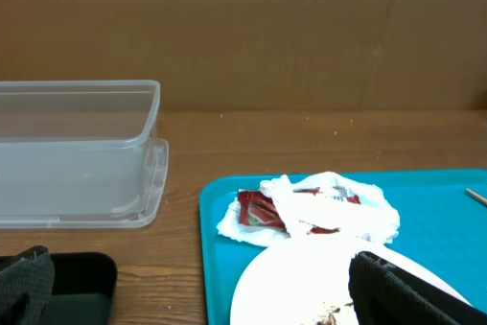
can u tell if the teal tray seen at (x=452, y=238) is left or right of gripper right
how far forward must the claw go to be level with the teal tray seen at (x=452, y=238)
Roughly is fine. ~18 cm
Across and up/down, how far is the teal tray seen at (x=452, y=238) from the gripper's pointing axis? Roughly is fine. right by 26 cm, then down by 15 cm
